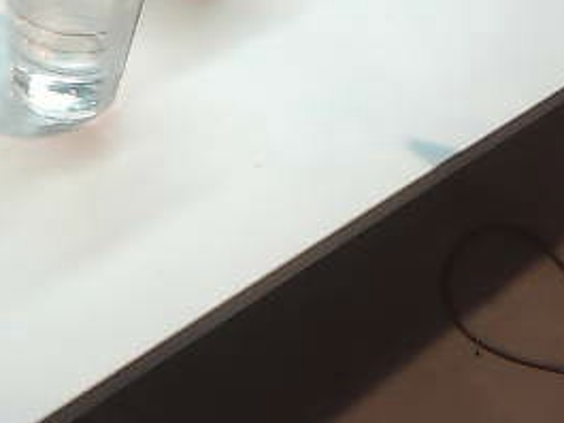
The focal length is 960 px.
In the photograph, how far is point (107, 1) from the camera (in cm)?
47.5

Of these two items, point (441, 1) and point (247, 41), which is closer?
point (247, 41)

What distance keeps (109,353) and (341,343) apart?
2.876ft

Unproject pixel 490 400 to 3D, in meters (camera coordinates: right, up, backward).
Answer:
(0.264, -0.240, -1.339)

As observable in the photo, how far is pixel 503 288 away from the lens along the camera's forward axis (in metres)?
1.454

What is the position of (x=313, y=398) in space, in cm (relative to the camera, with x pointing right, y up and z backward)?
(3.7, -23.3, -126.8)

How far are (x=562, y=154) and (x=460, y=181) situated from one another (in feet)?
0.672

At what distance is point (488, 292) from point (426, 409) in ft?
0.728

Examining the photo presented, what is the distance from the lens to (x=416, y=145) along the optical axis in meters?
0.605

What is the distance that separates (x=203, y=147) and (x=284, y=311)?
78.9 cm

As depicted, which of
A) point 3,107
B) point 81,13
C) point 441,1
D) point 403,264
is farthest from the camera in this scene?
point 403,264

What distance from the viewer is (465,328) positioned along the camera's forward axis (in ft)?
4.581

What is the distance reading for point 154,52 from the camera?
59.9 centimetres

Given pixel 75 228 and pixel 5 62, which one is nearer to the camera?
pixel 75 228

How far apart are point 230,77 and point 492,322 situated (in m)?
0.901

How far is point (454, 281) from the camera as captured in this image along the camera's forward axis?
143.6cm

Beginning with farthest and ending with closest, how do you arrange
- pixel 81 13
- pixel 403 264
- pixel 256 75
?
pixel 403 264 > pixel 256 75 > pixel 81 13

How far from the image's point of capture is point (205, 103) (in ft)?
1.914

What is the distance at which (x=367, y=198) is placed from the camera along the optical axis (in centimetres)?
57.0

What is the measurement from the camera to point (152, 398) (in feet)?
3.961

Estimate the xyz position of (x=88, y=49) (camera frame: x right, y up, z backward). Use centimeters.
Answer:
(-10.3, 8.6, -50.3)

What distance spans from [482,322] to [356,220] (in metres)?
0.890

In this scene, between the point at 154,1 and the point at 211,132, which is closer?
the point at 211,132
